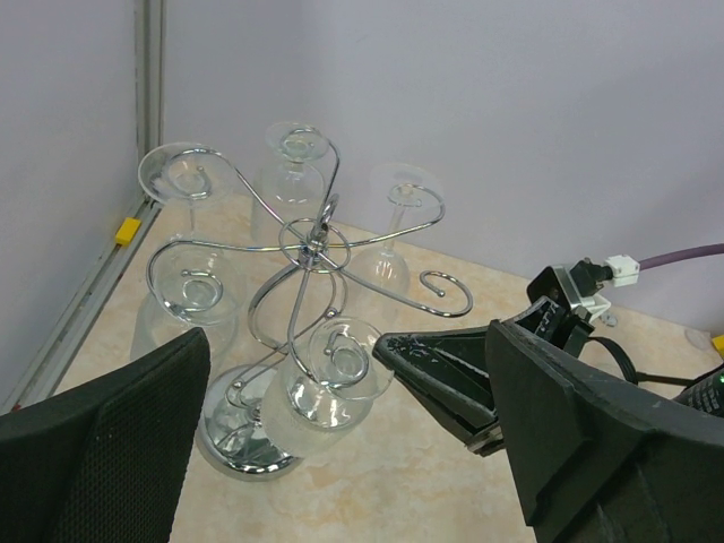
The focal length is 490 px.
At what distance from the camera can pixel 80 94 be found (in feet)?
1.837

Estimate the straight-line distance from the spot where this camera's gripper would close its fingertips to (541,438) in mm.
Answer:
61

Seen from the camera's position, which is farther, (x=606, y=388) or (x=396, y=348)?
(x=396, y=348)

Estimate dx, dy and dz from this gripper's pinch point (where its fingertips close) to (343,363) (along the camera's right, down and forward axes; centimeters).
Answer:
(-0.9, 3.7, 15.1)

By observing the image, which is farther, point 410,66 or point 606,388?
point 410,66

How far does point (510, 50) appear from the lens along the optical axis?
0.669m

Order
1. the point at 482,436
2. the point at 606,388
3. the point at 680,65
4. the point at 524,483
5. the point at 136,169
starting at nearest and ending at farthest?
the point at 606,388 → the point at 524,483 → the point at 482,436 → the point at 680,65 → the point at 136,169

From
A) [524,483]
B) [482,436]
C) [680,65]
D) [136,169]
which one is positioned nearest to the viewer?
[524,483]

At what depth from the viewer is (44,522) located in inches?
2.62

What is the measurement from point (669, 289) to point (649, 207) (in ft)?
0.721

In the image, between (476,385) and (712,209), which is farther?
(712,209)

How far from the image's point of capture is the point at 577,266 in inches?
14.07

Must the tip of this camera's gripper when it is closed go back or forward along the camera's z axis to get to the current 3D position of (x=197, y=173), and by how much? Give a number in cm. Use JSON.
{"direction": "forward", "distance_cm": 21.9}

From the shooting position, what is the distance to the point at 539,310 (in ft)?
1.057

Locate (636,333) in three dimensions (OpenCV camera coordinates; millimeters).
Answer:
(533, 120, 954)

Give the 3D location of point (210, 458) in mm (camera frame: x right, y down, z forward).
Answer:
(-171, 212, 548)

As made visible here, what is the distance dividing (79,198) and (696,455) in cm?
71.2

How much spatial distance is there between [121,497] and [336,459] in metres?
0.549

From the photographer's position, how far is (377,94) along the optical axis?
2.387 ft

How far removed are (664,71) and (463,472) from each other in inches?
24.05

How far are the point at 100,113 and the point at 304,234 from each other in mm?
419

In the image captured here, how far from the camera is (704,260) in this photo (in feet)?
2.950

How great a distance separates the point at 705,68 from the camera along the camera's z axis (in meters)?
0.667

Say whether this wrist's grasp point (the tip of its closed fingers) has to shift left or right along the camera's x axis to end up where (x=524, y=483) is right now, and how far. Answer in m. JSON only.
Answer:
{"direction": "right", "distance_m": 0.042}

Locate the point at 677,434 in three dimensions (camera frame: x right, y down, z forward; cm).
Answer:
(4.3, 2.2, 6.6)

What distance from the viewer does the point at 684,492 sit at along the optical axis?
6.3 cm

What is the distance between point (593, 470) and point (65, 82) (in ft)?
2.002
